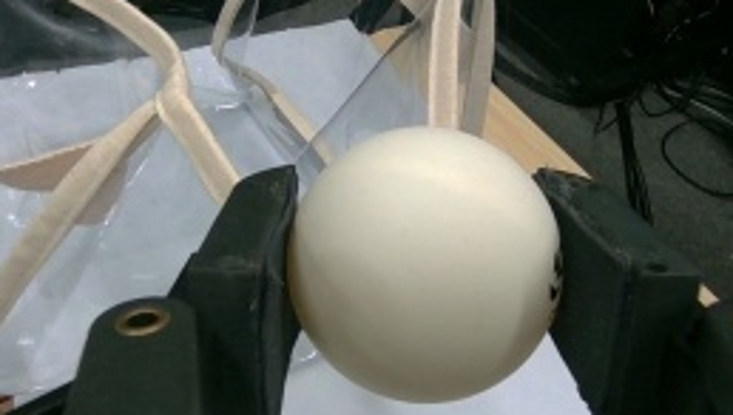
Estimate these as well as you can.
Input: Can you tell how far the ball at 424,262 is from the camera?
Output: about 81 millimeters
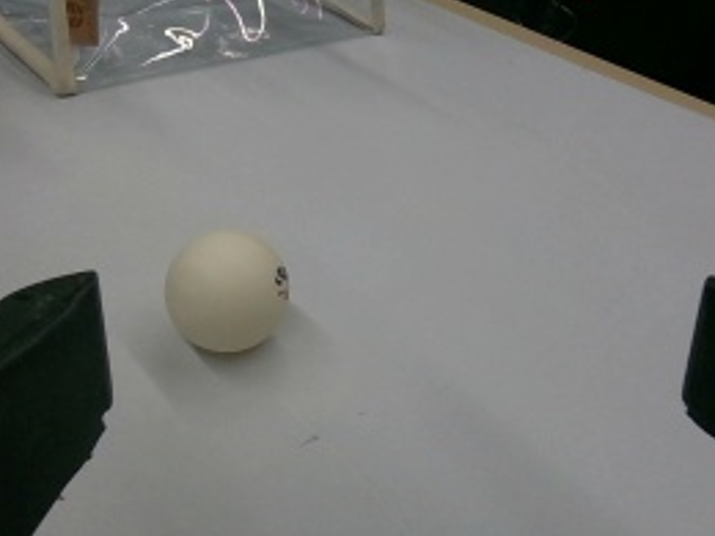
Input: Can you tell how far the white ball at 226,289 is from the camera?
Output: about 178 millimeters
